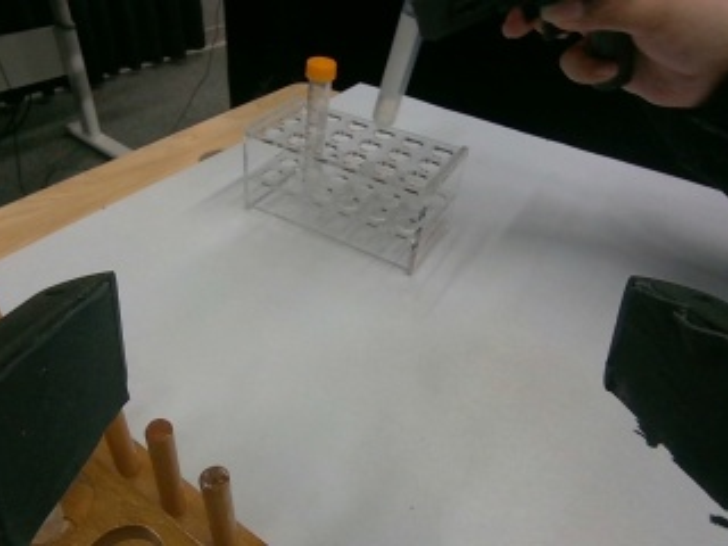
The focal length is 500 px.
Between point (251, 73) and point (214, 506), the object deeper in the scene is point (251, 73).
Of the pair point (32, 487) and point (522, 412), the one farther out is point (522, 412).
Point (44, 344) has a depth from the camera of 6.2 cm.
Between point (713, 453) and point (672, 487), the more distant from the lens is point (672, 487).
